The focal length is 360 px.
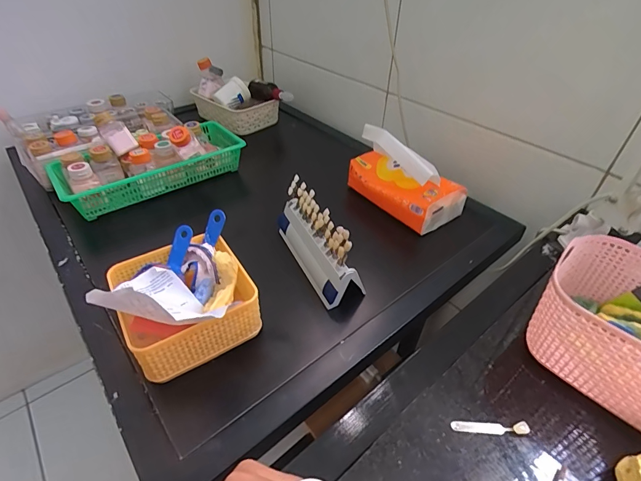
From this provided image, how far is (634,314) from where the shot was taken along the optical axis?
328 mm

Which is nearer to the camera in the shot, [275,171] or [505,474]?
[505,474]

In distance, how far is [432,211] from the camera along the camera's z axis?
21.52 inches

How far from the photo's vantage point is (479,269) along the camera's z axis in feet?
1.77

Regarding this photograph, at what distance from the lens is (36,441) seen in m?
1.13

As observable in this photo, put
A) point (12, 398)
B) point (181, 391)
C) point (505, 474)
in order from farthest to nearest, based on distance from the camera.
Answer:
point (12, 398)
point (181, 391)
point (505, 474)

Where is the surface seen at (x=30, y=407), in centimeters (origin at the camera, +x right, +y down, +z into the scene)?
(-91.7, 52.8, 114.6)

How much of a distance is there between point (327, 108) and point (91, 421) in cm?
129.1

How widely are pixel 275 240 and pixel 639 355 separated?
445 mm

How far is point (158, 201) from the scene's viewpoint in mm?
665

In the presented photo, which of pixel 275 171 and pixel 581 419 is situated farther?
pixel 275 171

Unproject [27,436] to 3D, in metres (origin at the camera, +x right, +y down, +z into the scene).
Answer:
(-0.910, 0.608, 1.125)

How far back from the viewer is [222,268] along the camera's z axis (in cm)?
39.4

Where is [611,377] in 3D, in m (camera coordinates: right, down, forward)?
(0.216, 0.102, 0.270)

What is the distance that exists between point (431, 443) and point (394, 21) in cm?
65.6

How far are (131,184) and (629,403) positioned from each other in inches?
26.50

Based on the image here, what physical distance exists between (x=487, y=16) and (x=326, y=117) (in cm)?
54.9

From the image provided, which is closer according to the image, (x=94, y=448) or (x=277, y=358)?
(x=277, y=358)

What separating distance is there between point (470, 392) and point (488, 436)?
0.04 m

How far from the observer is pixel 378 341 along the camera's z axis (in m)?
0.42

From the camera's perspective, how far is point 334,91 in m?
1.20

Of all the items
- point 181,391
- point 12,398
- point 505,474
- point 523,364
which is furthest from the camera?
point 12,398

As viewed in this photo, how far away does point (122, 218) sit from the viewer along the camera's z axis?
2.110 ft
